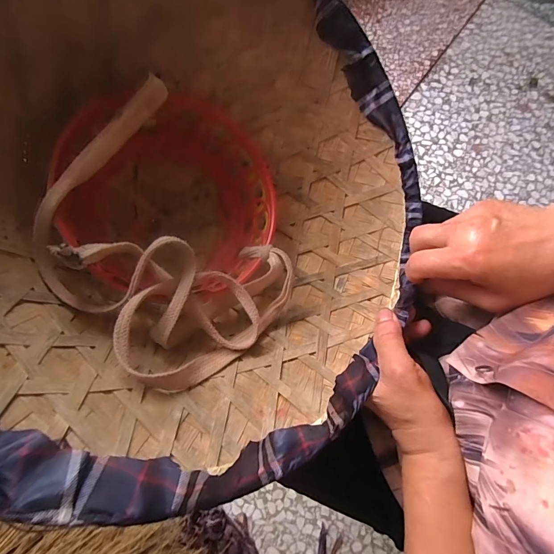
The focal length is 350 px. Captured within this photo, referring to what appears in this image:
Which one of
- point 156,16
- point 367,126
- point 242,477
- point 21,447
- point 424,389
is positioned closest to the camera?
point 21,447

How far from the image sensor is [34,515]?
168 mm

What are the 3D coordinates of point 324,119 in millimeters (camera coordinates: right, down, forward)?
(48, -158, 348)

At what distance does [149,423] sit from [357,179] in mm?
288

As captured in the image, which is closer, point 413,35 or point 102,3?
point 102,3

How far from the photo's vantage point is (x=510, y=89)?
0.884 meters

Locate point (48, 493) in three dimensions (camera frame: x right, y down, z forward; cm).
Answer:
(-11.5, 10.9, 17.5)

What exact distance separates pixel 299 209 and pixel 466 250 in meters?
0.167

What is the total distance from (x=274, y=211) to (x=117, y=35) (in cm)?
19.5

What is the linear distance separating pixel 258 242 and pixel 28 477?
0.238 meters

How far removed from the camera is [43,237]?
243mm

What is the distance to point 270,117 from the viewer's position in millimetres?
350

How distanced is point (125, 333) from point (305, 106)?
26.8 cm

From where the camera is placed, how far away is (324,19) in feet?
1.001

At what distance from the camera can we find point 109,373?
246 millimetres

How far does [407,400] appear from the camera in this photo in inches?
10.36

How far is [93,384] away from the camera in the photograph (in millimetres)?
235

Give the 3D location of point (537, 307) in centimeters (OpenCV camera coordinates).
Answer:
(19.5, 2.3, 26.0)

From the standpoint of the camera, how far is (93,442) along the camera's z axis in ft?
0.689

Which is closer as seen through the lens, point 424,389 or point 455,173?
point 424,389

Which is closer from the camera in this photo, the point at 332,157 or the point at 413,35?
the point at 332,157

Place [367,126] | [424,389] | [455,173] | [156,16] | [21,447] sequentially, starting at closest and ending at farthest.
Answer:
1. [21,447]
2. [424,389]
3. [156,16]
4. [367,126]
5. [455,173]

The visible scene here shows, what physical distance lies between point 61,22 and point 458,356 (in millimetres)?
402
